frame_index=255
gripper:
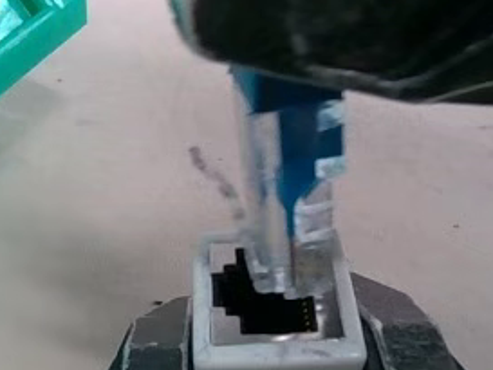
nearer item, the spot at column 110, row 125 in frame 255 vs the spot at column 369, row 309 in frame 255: The spot at column 369, row 309 in frame 255.
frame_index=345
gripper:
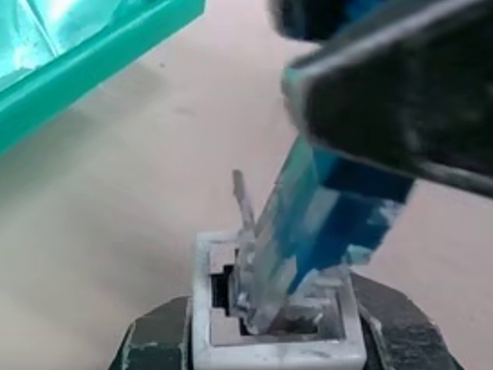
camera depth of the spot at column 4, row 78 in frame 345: 98 millimeters.
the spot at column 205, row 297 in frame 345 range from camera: 79 millimeters.
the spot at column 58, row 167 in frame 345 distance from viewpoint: 132 millimeters.
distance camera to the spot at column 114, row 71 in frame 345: 118 millimeters.
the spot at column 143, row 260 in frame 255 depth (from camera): 122 millimeters.
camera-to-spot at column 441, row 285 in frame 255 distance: 123 millimeters.
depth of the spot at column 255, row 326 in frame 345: 73 millimeters.
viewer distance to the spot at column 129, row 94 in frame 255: 166 millimeters.
